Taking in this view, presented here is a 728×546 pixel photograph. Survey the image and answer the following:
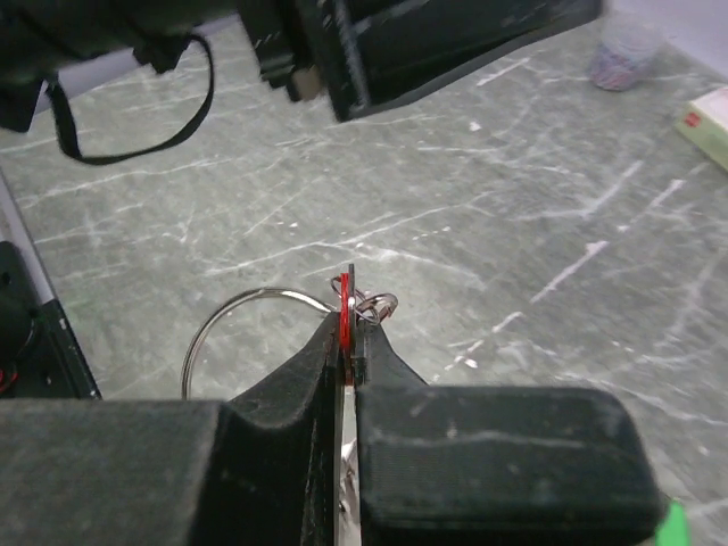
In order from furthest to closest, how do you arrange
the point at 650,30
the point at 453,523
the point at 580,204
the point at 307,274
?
the point at 650,30, the point at 580,204, the point at 307,274, the point at 453,523

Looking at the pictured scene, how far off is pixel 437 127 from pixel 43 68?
397 mm

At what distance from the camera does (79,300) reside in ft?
1.301

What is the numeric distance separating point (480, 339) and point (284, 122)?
0.311 metres

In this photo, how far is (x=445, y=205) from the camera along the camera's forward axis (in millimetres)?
433

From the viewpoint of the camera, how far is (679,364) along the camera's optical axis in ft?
1.167

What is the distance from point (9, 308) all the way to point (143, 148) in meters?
0.210

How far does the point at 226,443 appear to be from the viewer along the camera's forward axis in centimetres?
3.8

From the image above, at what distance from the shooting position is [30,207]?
0.446 meters

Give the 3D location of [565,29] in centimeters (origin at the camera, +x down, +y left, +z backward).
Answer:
(-7.1, -5.7, -13.0)

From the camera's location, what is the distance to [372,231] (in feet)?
1.384

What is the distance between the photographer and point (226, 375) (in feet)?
1.186

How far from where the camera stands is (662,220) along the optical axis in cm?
41.9

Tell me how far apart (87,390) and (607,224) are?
0.477 m

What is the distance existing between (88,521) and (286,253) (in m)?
0.387

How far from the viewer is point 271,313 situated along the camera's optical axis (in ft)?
1.266

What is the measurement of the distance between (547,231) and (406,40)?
0.333m

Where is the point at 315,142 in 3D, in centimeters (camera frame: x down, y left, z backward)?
(-13.5, 6.0, -47.5)

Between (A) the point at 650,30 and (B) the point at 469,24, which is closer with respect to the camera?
(B) the point at 469,24

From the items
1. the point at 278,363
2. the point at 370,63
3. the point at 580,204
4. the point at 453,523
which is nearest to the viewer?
the point at 453,523

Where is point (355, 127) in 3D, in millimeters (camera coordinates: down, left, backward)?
(-153, 18, -483)

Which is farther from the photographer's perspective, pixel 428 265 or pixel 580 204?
pixel 580 204
